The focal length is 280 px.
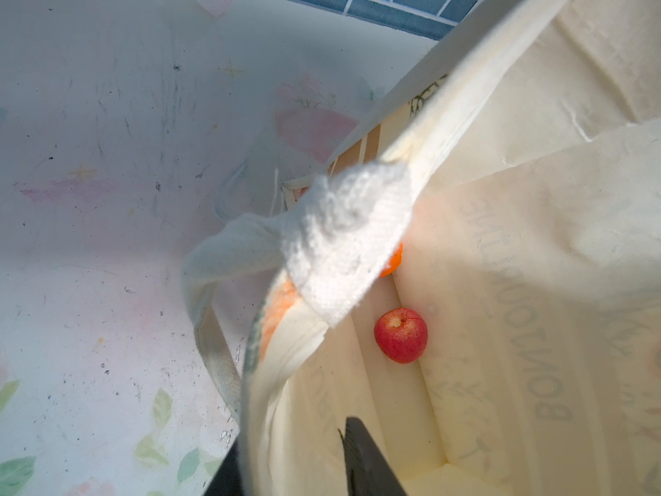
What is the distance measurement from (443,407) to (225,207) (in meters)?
0.299

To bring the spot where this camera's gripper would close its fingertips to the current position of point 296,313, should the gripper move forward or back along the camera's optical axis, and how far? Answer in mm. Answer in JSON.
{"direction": "back", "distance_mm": 23}

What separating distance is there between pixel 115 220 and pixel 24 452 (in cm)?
18.3

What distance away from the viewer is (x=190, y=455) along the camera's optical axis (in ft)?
0.769

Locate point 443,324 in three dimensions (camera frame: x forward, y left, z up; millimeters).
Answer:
(290, -110, -72)

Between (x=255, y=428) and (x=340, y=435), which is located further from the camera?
(x=340, y=435)

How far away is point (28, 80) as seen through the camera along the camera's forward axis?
246 millimetres

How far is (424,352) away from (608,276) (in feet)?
0.517

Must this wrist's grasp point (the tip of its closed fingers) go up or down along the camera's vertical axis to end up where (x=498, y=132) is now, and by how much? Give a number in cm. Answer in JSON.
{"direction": "up", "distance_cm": 12.0}

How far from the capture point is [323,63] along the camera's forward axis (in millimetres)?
393

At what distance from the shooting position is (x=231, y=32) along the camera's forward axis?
0.345 m

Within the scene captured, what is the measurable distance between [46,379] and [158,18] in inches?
13.83

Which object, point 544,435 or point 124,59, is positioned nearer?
point 544,435

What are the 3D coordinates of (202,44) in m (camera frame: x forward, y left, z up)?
(0.325, 0.148, 0.217)

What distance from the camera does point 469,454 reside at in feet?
0.922

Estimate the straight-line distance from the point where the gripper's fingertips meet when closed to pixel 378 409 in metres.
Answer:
0.233

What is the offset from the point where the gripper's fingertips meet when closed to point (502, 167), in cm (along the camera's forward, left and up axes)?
(12.3, -12.8, 10.7)

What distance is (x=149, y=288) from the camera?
9.83 inches

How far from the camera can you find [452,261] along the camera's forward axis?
0.904ft

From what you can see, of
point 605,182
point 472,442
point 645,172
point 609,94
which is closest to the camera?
point 609,94

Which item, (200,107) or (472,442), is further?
(200,107)

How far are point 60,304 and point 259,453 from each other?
259 millimetres

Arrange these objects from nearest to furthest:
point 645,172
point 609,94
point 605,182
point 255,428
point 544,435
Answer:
point 255,428 → point 609,94 → point 645,172 → point 605,182 → point 544,435

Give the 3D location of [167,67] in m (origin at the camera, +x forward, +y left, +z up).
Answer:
(0.302, 0.177, 0.181)

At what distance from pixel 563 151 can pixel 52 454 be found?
16.17 inches

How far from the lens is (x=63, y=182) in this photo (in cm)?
24.0

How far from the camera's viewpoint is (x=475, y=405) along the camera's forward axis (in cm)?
27.4
